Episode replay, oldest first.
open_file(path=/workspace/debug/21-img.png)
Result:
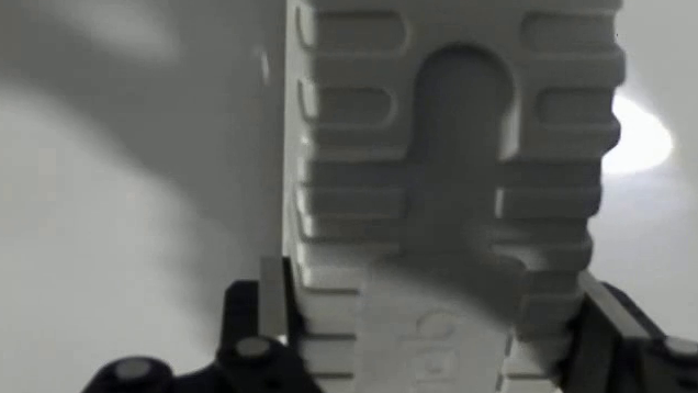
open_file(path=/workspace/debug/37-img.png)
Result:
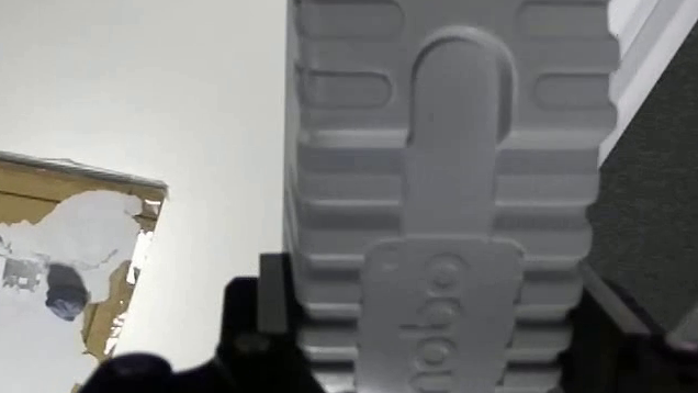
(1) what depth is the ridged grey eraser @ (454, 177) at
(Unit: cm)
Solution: 14.0cm.
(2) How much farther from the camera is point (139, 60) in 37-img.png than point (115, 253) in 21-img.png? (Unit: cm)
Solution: 29.0cm.
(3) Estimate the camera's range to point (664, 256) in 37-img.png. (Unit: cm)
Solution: 177.6cm.
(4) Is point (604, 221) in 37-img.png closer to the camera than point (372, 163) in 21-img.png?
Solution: Nope.
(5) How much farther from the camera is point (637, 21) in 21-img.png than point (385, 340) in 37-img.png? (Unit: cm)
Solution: 3.6cm.
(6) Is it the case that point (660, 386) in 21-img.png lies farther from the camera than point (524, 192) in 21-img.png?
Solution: Nope.
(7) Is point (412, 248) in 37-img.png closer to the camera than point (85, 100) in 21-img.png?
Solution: Yep.
